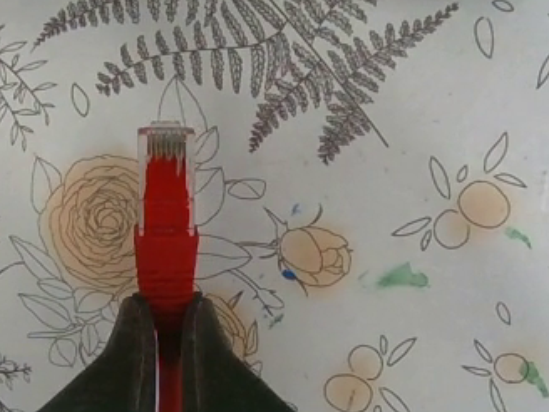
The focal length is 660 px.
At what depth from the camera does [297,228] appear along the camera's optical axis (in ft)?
0.58

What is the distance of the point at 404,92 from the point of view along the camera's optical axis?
0.567ft

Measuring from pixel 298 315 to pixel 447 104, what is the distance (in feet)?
0.22

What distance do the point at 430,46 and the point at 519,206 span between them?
0.150 feet

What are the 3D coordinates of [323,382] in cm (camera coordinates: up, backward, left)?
(-4.8, -18.2, -1.3)

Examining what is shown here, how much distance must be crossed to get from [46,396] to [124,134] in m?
0.08

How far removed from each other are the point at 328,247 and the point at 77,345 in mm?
78

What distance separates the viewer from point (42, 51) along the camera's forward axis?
17.8cm

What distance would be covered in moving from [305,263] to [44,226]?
75 millimetres

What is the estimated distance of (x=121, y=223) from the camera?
0.595 feet

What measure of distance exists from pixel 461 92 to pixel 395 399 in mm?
81

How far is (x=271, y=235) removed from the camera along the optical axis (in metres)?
0.18

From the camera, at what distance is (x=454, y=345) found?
178 mm

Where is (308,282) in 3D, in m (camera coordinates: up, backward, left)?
(-0.021, -0.179, -0.009)

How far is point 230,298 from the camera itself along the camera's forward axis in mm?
181

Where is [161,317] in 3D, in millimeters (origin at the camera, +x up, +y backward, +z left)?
(-22, -130, 23)

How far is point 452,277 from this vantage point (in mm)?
176

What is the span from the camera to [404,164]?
0.17 metres
